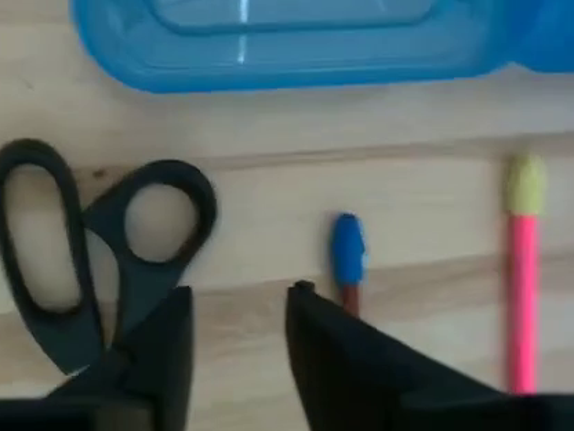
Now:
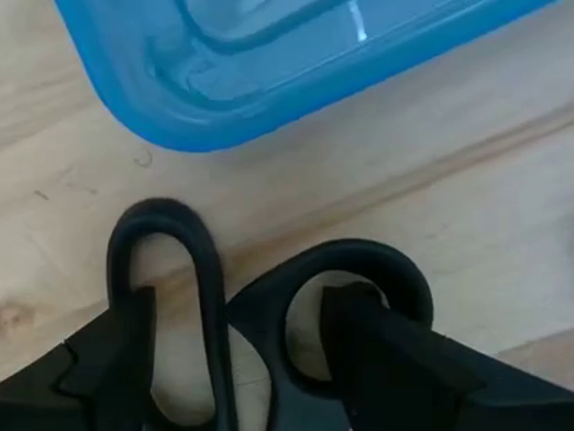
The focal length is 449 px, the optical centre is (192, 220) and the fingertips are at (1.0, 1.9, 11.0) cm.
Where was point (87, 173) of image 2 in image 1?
[30, 70]
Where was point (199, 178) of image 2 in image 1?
[114, 108]
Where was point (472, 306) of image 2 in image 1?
[240, 251]
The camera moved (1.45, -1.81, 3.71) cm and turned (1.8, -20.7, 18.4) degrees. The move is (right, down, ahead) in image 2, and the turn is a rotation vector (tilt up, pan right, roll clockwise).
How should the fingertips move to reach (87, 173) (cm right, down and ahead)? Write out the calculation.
Match in image 1: (30, 70)
Lens distortion: small
Corrected for the turn = (30, 70) rotated by (-1.8, 20.7, -18.4) degrees = (164, 125)
Parallax in x = 164 - 87 = 77 px
Pixels from centre = 164 - 192 = -28 px
Depth = (focal length * move right - pixels from centre * move ahead) / parallax = (449 * 1.45 - (-28) * 3.71) / 77 = (651.05 - (-103.88)) / 77 = 754.93 / 77 = 9.8 cm
Right of the camera = (x - centre x) * depth / focal length = (87 - 192) * 9.8 / 449 = -2.3 cm
Down from the camera = (y - centre y) * depth / focal length = (173 - 220) * 9.8 / 449 = -1.0 cm
From the fingertips = (right, down, depth) - fingertips = (-2.3, -1.0, 9.8) - (1.0, 1.9, 11.0) = (-3.3, -2.9, -1.2) cm
Is that point where the fingertips would close? no
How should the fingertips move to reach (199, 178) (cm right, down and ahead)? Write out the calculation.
Match in image 1: (114, 108)
Lens distortion: small
Corrected for the turn = (114, 108) rotated by (-1.8, 20.7, -18.4) degrees = (246, 128)
Parallax in y = 128 - 178 = -50 px
Pixels from centre = 128 - 220 = -92 px
Depth = (focal length * move down - pixels from centre * move ahead) / parallax = (449 * (-1.81) - (-92) * 3.71) / (-50) = (-812.69 - (-341.32)) / (-50) = -471.37 / (-50) = 9.4 cm
Right of the camera = (x - centre x) * depth / focal length = (199 - 192) * 9.4 / 449 = 0.1 cm
Down from the camera = (y - centre y) * depth / focal length = (178 - 220) * 9.4 / 449 = -0.9 cm
From the fingertips = (right, down, depth) - fingertips = (0.1, -0.9, 9.4) - (1.0, 1.9, 11.0) = (-0.9, -2.8, -1.6) cm
Is that point where the fingertips would close? no
